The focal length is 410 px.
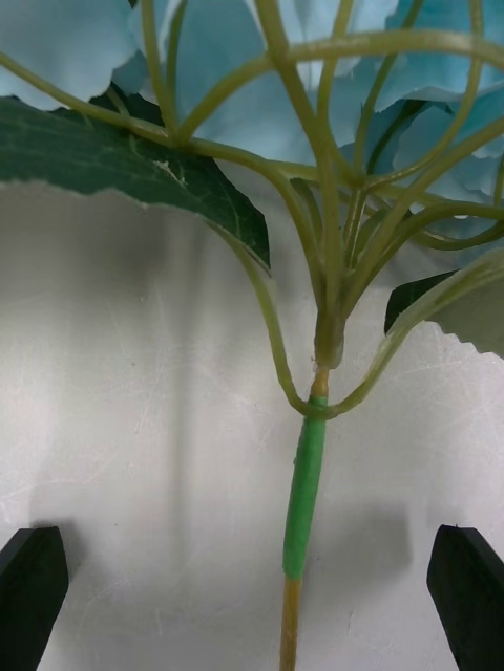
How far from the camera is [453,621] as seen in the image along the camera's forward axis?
8.8 cm

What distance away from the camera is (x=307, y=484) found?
105 mm

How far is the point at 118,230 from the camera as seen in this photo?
96 mm

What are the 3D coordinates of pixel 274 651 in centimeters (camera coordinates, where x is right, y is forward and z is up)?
(0.7, 11.3, -8.8)

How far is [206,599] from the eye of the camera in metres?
0.109

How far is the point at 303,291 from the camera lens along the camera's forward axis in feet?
0.334

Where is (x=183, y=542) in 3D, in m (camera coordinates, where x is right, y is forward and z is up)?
(-0.017, 0.106, -0.054)

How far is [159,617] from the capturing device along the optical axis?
0.108 metres

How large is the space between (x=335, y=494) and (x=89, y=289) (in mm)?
81

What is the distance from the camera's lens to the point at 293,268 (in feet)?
0.331

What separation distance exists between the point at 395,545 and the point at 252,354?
67mm

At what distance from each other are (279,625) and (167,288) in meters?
0.096

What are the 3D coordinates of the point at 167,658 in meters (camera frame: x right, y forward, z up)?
(-0.022, 0.110, -0.088)

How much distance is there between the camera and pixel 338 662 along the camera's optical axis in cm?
11.5

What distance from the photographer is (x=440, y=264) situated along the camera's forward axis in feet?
0.342

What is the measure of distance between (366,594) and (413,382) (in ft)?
0.201

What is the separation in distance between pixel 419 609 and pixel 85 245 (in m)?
0.133

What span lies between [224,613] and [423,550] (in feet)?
0.188
